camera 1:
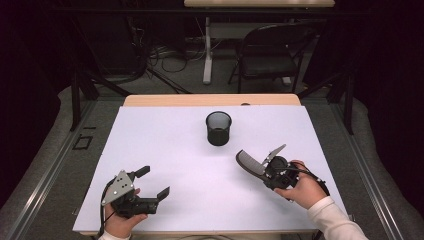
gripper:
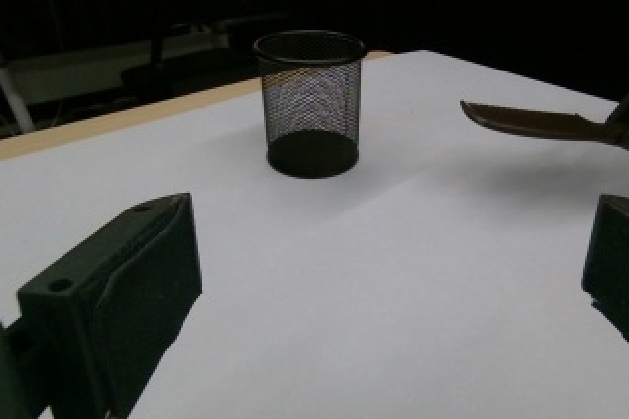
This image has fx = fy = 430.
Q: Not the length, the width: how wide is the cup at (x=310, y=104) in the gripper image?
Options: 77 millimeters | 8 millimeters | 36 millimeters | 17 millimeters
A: 77 millimeters
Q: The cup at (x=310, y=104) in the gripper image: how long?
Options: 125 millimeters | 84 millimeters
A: 125 millimeters
